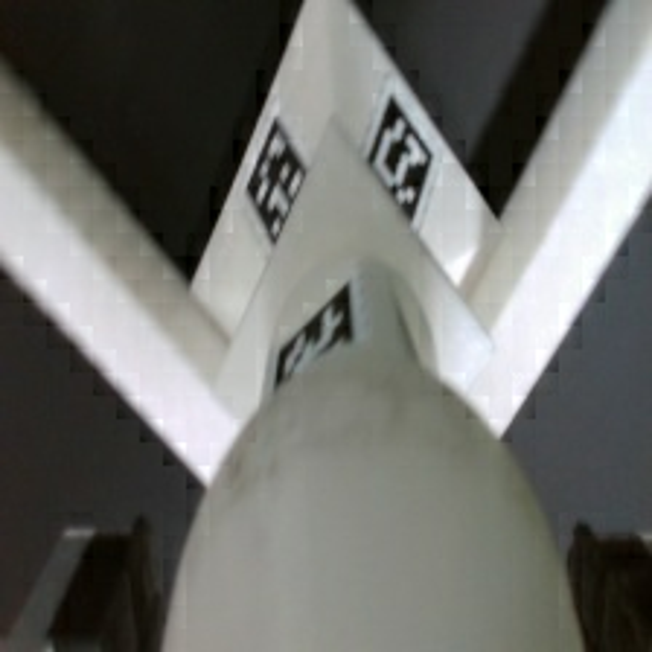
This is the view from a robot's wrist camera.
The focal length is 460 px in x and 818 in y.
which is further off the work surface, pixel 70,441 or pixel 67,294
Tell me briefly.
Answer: The one that's higher is pixel 67,294.
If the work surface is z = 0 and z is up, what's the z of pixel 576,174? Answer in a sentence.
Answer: Relative to the work surface, the height of pixel 576,174 is 0.030 meters.
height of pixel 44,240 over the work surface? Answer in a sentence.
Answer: Measured up from the work surface, pixel 44,240 is at 0.032 meters.
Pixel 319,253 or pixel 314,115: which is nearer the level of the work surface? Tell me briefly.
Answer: The one that's lower is pixel 314,115.
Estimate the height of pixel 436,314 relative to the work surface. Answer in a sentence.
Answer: Measured up from the work surface, pixel 436,314 is at 0.063 meters.
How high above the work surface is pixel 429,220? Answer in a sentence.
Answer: Measured up from the work surface, pixel 429,220 is at 0.020 meters.
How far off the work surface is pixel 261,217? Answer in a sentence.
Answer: Relative to the work surface, the height of pixel 261,217 is 0.017 meters.
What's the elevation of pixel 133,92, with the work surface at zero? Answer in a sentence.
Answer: Measured up from the work surface, pixel 133,92 is at 0.000 meters.
